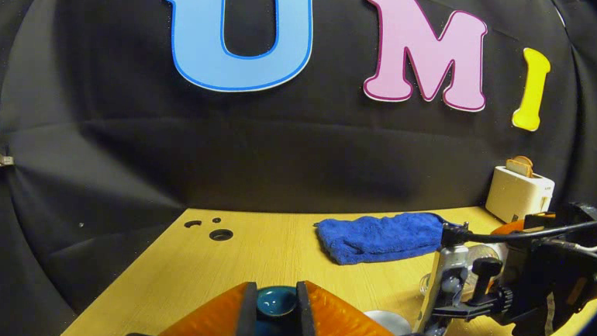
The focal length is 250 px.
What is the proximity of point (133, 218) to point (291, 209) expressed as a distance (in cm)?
43.1

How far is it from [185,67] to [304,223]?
0.479 meters

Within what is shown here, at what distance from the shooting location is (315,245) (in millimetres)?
503

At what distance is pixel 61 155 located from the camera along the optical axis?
1.383 feet

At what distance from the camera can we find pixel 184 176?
21.98 inches

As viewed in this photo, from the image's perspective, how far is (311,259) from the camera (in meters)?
0.450

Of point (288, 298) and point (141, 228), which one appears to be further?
point (141, 228)

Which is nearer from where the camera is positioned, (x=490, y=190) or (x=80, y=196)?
(x=80, y=196)

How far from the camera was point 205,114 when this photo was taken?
0.485m

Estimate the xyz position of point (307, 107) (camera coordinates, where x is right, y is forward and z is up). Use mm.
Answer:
(19, 491, 137)

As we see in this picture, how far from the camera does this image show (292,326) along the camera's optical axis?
10.6cm

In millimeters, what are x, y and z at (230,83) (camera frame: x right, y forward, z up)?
(-127, 444, 184)

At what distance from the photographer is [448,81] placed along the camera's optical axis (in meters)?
0.470

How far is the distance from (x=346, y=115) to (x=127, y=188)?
0.576 meters

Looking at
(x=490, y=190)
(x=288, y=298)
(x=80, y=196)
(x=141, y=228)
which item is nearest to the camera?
(x=288, y=298)

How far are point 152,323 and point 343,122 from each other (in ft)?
1.726

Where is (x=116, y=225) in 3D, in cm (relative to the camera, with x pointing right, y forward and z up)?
(-48.4, 52.9, -17.6)

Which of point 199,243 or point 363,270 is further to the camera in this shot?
point 199,243

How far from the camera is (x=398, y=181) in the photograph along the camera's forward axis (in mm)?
586

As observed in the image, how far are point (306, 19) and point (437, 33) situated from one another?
0.302 meters

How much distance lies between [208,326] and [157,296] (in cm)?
30.8

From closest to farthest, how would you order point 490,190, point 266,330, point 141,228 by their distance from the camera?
1. point 266,330
2. point 141,228
3. point 490,190

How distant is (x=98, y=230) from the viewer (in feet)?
1.601
